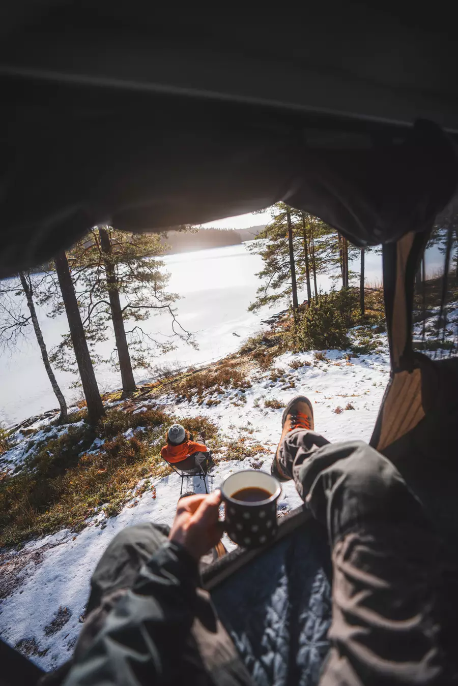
* **viewer distance to the point at 48,137:** 47.5 cm.
* **the polka dot mug distance to camera:** 52.3 cm.
* **the hiking boot at 288,423 depth beyond the point at 428,385:** 17.9 cm.
* **the point at 162,587-the point at 424,288 closer to camera:** The point at 162,587.
* **distance the hiking boot at 288,423 to the polka dot mug at 252,510:** 36.7 cm.
* **range the point at 428,385 to the point at 162,587:** 60.6 cm.
